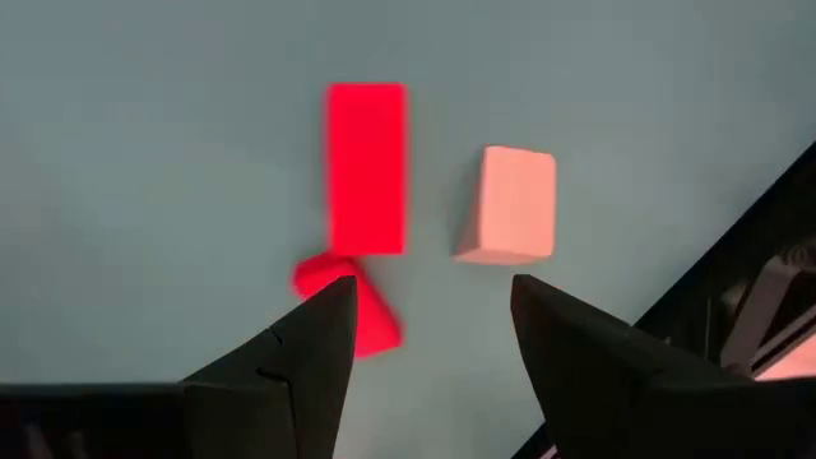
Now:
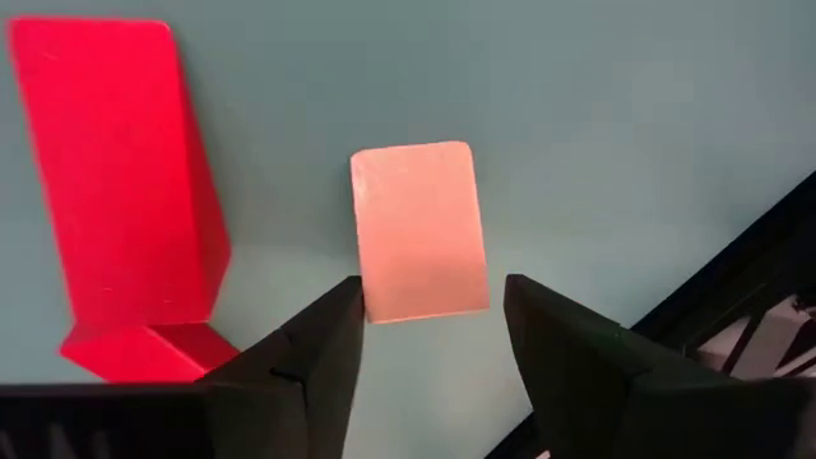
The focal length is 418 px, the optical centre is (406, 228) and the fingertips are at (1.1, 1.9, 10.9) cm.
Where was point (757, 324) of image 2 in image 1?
[755, 280]
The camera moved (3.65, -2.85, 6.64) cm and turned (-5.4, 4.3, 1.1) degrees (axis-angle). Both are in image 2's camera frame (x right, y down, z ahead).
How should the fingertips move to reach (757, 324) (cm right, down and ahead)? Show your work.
In image 1: (755, 280)
Lens distortion: small
With the camera's turn undone = (755, 280) rotated by (5.4, -4.3, -1.1) degrees = (703, 233)
Shift in y = 233 - 324 = -91 px
Pixels from centre = 233 - 228 = 5 px
Depth = (focal length * move down - pixels from centre * move ahead) / shift = (418 * (-2.85) - 5 * 6.64) / (-91) = (-1191.3 - 33.2) / (-91) = -1224.5 / (-91) = 13.5 cm
Right of the camera: about 11.6 cm
Down from the camera: about 3.1 cm
From the fingertips = (right, down, depth) - fingertips = (11.6, 3.1, 13.5) - (1.1, 1.9, 10.9) = (10.5, 1.2, 2.6) cm
Between the fingers? no
